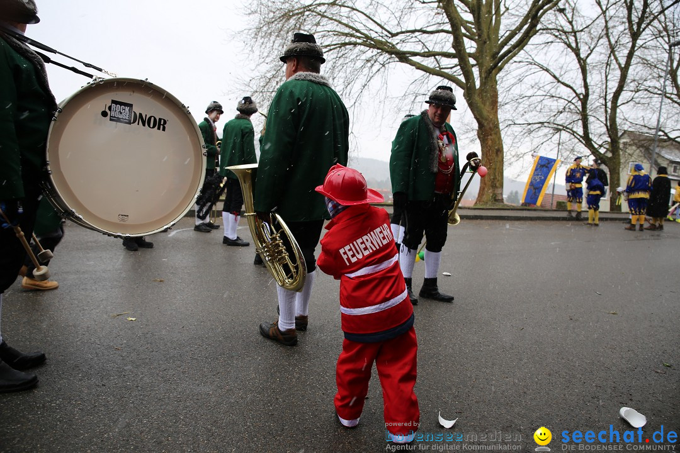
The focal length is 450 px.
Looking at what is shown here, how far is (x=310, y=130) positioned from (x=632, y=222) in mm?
14184

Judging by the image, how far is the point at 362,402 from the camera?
7.34 ft

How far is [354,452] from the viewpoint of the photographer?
209 centimetres

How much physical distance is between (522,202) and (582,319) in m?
18.3

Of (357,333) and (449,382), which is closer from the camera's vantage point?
(357,333)

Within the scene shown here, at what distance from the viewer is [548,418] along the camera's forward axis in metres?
2.45

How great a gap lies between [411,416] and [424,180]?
2.54 meters

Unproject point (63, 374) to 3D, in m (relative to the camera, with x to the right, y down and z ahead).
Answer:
(-1.63, 0.87, 2.62)

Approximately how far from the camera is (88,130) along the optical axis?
97.6 inches

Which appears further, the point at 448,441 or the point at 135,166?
the point at 135,166

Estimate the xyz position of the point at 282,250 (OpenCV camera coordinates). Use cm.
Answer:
(-39, 16, 299)

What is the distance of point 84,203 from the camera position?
2.52 meters

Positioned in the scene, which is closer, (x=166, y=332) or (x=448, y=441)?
(x=448, y=441)

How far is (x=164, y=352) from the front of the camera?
118 inches

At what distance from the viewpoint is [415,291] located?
4.99 metres

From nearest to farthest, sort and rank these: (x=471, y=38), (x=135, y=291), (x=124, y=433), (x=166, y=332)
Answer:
1. (x=124, y=433)
2. (x=166, y=332)
3. (x=135, y=291)
4. (x=471, y=38)

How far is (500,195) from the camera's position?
1809 centimetres

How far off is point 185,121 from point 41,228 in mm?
1543

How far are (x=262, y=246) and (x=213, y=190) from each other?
188 inches

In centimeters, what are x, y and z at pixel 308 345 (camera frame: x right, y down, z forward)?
(-23, 87, 326)

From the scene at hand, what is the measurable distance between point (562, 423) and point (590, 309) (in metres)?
2.56

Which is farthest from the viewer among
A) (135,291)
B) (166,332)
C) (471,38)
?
(471,38)

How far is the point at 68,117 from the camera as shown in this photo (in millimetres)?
2408
